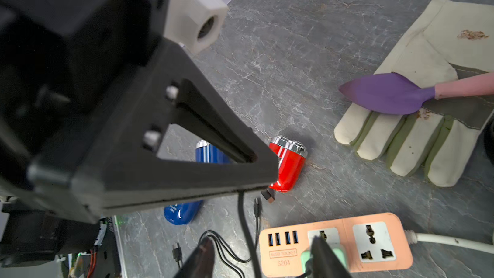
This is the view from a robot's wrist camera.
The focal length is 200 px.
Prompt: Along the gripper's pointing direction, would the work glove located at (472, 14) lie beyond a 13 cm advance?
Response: yes

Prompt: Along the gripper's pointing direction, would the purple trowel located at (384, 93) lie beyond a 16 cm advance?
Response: yes

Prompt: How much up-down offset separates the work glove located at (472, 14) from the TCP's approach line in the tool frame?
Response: up: 10.1 cm

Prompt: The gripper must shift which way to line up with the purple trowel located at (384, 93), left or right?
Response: right

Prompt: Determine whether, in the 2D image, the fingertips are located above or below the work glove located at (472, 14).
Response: below

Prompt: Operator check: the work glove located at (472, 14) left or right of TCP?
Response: right

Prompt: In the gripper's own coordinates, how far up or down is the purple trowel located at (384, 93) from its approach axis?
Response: up: 1.0 cm

